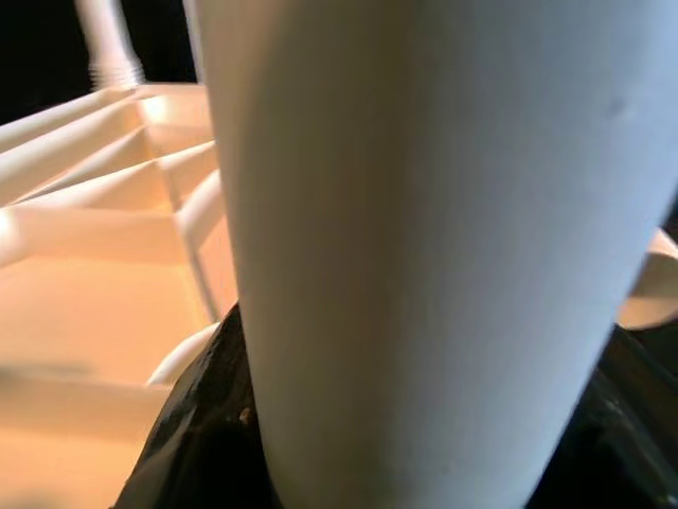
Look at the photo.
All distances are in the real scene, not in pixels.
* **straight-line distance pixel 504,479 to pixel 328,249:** 3.9cm
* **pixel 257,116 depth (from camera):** 4.7cm
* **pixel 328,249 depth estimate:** 4.9cm
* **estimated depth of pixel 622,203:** 4.7cm
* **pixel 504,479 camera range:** 5.6cm
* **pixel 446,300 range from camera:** 5.0cm
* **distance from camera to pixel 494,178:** 4.5cm
